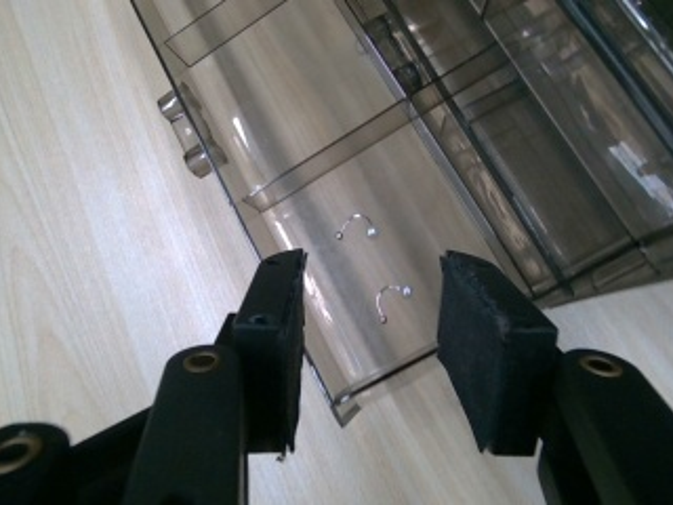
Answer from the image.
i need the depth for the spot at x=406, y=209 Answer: Roughly 19.4 cm.
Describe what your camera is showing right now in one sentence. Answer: My two black gripper fingers are over an open, see-through drawer holding two small curved metal pieces, with a clear plastic organizer beside it on a pale wood-grain surface.
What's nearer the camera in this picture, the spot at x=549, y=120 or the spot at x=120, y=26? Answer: The spot at x=549, y=120 is closest.
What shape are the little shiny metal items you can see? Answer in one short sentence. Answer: They are curved like small arcs or horseshoes, with little balls at the ends.
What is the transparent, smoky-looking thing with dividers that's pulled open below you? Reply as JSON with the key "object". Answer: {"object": "drawer"}
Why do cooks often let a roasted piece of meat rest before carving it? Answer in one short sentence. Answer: Resting helps the meat hold on to its juices when it is cut.
